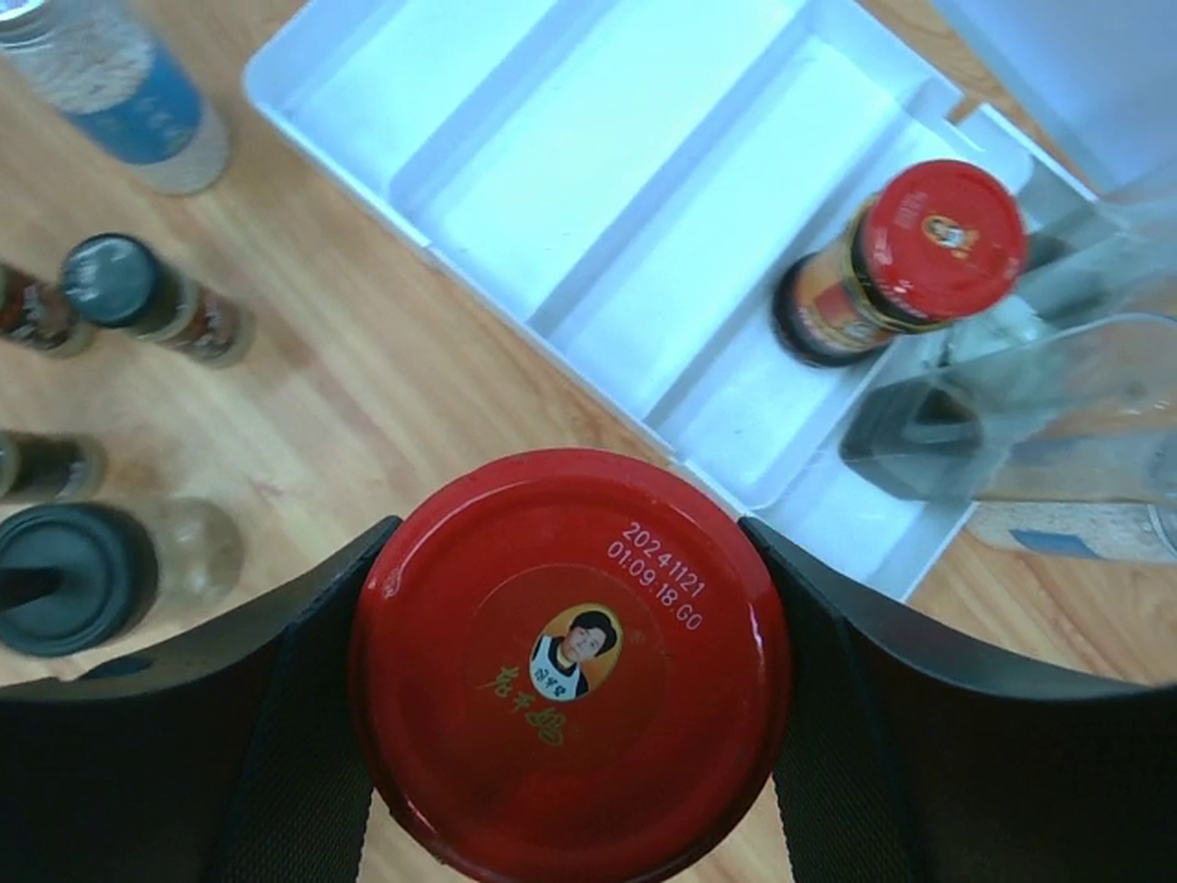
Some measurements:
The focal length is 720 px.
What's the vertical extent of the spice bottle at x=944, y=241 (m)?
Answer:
~0.140 m
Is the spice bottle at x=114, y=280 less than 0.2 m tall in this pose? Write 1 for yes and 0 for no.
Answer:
1
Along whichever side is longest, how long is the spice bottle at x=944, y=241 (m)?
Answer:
~0.130 m
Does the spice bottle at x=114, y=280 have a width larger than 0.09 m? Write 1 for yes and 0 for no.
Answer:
0
